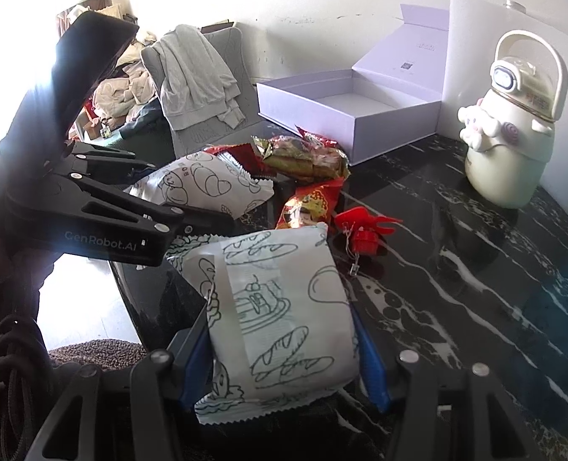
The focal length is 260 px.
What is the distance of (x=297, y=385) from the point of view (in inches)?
3.24

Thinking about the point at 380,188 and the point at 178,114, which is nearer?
the point at 380,188

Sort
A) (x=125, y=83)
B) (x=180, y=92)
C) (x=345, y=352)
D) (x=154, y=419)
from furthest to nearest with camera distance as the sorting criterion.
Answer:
(x=125, y=83) > (x=180, y=92) > (x=345, y=352) > (x=154, y=419)

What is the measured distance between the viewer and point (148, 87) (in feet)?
5.035

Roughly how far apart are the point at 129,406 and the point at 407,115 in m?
0.362

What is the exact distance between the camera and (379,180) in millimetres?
258

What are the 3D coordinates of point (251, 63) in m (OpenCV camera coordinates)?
(-0.153, -0.783, 1.029)

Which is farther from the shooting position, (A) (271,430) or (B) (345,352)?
(A) (271,430)

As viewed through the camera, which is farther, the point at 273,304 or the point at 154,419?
the point at 273,304

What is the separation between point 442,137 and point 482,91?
4.19 inches

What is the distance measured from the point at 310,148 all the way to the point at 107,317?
4.109ft

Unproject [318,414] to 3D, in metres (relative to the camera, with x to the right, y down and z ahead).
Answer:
(0.019, 0.101, 0.116)

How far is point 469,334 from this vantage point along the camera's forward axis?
13.4 centimetres

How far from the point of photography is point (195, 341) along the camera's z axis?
0.083 m

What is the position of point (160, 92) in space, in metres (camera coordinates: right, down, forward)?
(-0.426, -0.481, 0.732)

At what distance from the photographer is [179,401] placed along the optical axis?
2.35 inches

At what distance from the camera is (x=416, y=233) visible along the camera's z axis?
0.668 feet

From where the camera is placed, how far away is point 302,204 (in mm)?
192

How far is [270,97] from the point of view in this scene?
0.361m

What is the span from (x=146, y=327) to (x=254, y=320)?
123 mm

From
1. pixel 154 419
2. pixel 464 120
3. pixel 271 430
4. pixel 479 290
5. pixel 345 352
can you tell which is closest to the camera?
pixel 154 419

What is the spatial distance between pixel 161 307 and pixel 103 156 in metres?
0.124

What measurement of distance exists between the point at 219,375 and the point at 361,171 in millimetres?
250
